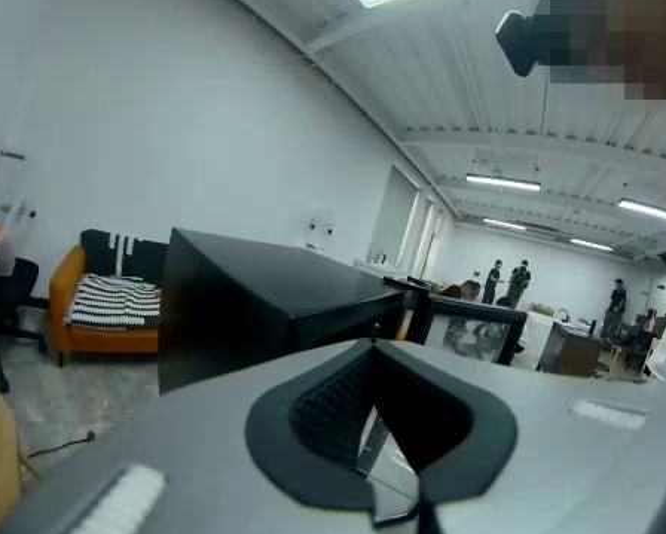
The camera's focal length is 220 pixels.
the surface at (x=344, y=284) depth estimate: 0.4 meters
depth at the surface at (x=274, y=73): 1.6 meters
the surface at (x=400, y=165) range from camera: 3.4 meters
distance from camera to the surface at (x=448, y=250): 4.6 meters
